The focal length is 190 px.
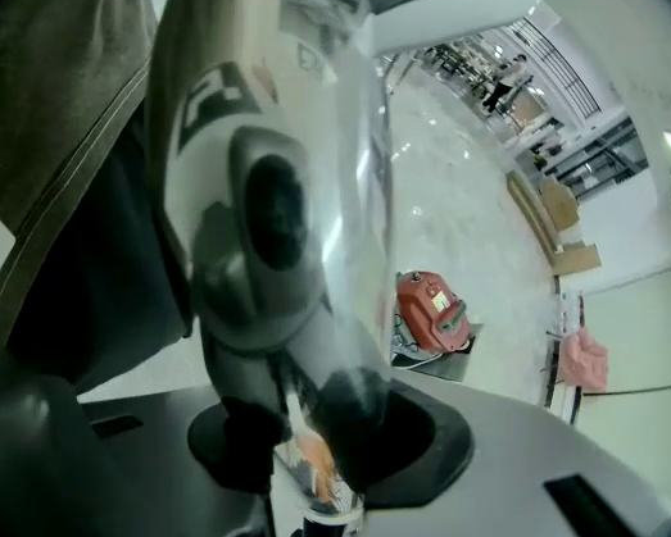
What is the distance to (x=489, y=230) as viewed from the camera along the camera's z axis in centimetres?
174.2

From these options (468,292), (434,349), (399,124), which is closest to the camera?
(434,349)

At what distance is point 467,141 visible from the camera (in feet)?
7.84

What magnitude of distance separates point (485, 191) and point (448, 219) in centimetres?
122.9

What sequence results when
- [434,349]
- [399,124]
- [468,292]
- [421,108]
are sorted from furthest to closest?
1. [421,108]
2. [399,124]
3. [468,292]
4. [434,349]

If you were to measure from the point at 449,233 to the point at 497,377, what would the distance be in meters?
1.27

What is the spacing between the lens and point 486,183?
2.12 meters

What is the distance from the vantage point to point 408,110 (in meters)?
1.93

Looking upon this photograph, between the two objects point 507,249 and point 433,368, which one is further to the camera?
point 507,249

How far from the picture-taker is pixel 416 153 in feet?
5.28

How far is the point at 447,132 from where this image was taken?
2151mm

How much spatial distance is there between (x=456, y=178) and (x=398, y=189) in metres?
0.98

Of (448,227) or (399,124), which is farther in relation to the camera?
(399,124)

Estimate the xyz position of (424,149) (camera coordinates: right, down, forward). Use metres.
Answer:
(0.895, -1.199, 1.700)

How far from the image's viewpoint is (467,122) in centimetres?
251.9

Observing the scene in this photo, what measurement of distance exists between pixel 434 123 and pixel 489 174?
1.12m

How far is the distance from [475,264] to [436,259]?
510 millimetres

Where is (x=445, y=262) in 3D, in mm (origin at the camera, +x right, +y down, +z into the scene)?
(794, -47, 1303)

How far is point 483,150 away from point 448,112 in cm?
87.9

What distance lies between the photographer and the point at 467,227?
61.45 inches

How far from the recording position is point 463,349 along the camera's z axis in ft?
2.06

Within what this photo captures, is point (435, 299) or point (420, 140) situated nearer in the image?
point (435, 299)

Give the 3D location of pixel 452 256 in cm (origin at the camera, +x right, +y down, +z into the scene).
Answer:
(87.9, -8.8, 134.9)
